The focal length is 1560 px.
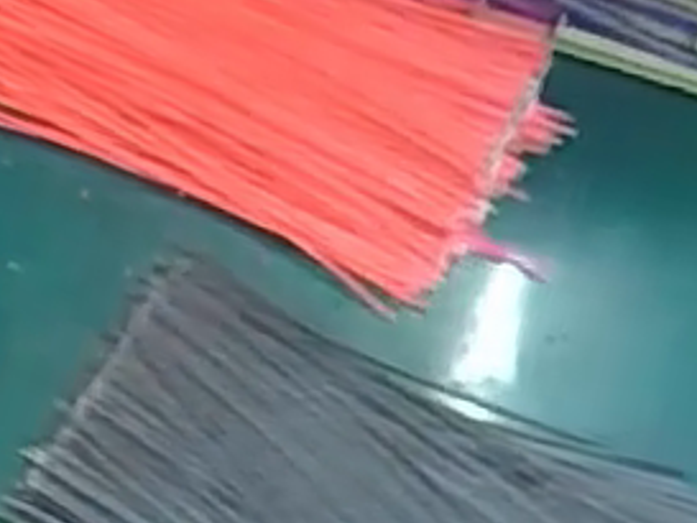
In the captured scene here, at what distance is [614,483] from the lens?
464 millimetres

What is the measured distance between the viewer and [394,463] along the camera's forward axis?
449mm

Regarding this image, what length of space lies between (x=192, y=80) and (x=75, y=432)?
141mm

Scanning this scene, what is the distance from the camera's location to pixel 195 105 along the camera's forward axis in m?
0.514

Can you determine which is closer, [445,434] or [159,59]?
[445,434]

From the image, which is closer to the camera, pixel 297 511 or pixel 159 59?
pixel 297 511

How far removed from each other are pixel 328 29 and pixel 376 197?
63 millimetres

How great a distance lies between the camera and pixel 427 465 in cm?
45.2

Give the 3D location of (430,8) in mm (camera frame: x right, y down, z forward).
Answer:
(27, -88, 568)

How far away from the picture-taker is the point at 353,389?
467 mm

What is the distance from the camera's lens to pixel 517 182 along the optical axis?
0.542 metres

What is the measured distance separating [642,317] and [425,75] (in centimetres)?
11.2

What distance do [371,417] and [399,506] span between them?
3.0cm

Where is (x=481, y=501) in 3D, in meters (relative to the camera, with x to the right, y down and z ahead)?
(0.036, 0.067, 0.449)

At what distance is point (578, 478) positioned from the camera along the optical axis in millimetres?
463

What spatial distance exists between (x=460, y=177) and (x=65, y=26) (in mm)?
138

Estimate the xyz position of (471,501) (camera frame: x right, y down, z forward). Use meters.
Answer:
(0.034, 0.067, 0.448)

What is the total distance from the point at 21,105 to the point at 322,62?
0.100 meters

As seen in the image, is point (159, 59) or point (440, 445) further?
point (159, 59)

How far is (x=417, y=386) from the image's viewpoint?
1.561 ft

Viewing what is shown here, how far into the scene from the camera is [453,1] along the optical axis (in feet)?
1.886
